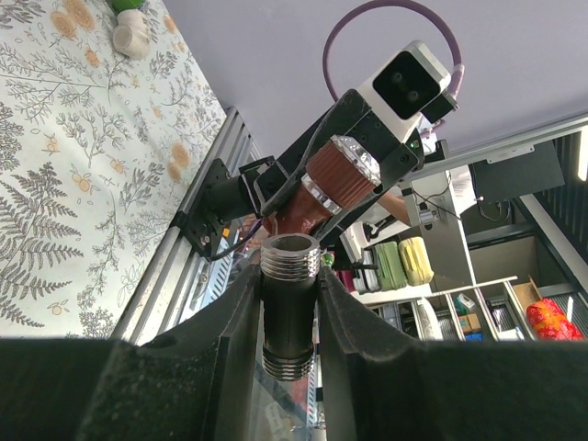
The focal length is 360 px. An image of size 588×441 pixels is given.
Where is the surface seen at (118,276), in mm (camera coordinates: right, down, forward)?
(-180, 51, 358)

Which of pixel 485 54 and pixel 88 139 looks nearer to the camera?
pixel 88 139

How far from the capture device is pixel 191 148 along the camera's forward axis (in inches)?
22.27

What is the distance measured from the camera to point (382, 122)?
0.265m

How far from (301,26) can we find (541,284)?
16.752 feet

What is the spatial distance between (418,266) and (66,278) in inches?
129.96

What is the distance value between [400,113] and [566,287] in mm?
4949

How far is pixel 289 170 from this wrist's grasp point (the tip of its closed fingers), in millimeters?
129

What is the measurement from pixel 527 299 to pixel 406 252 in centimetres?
179.8

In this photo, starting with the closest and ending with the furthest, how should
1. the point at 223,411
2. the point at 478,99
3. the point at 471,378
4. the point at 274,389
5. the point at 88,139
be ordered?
the point at 471,378 → the point at 223,411 → the point at 88,139 → the point at 274,389 → the point at 478,99

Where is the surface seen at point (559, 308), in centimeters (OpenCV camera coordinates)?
(283.1, 89.0, 378.5)

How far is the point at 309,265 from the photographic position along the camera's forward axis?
0.376ft

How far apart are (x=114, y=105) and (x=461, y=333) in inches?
174.35

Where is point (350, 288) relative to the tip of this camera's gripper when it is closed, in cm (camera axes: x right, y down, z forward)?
(57.3, 64.8, 359.9)

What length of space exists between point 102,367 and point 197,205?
19.71 inches

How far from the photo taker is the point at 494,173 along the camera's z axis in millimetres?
956

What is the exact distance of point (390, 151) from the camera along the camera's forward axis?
0.846 feet

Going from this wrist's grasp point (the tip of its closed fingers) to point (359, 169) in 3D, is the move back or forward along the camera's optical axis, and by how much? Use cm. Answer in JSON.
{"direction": "forward", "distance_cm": 3.8}

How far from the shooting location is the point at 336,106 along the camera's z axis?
25.0 cm

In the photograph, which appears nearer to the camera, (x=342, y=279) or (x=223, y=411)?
(x=223, y=411)

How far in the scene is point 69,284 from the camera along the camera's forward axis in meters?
0.305

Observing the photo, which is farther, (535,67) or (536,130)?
(536,130)

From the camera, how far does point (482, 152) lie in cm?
81.9

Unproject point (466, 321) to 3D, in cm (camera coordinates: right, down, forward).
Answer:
(198.3, 111.7, 413.4)

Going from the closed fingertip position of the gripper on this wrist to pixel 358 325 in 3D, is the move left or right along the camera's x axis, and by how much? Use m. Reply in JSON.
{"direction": "right", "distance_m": 0.018}

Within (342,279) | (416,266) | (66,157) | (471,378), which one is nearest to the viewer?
(471,378)

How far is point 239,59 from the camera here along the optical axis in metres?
0.723
